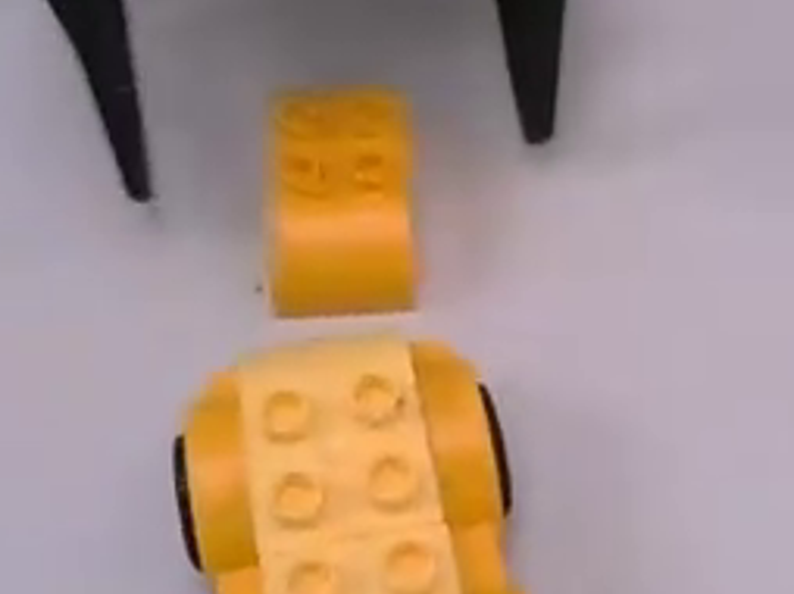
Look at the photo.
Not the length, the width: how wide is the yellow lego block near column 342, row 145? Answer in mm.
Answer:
To grasp the yellow lego block near column 342, row 145, the gripper must open about 31mm.
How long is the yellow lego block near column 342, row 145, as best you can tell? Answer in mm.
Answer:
The physical length of the yellow lego block near column 342, row 145 comes to roughly 53mm.
